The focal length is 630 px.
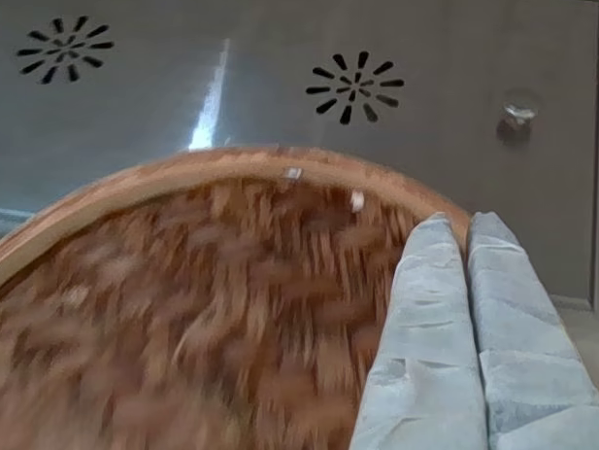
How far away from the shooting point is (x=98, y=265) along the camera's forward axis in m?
0.289

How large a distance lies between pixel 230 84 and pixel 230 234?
31.7cm

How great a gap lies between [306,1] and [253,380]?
0.465m

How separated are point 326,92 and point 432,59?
101 millimetres

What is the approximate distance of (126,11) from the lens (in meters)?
0.633

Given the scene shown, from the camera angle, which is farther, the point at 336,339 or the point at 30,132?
the point at 30,132

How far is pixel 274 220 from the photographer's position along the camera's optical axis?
28.1 cm

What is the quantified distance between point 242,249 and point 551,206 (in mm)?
285

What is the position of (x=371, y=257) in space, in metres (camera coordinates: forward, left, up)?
(0.262, -0.031, -0.013)

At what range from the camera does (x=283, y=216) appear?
282 millimetres

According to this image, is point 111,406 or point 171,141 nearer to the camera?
point 111,406

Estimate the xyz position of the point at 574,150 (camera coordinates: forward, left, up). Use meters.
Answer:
(0.483, -0.223, 0.062)

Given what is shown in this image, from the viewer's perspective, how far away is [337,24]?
0.596m

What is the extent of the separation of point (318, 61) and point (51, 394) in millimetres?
397

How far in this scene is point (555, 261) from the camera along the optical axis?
0.432 meters

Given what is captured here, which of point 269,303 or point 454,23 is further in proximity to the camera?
point 454,23

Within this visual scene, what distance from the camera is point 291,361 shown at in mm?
243

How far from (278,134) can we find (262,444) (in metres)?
0.345

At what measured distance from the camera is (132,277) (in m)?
0.282

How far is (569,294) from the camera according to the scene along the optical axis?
0.417 meters

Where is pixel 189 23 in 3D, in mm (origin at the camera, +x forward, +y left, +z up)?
(615, 99, 187)
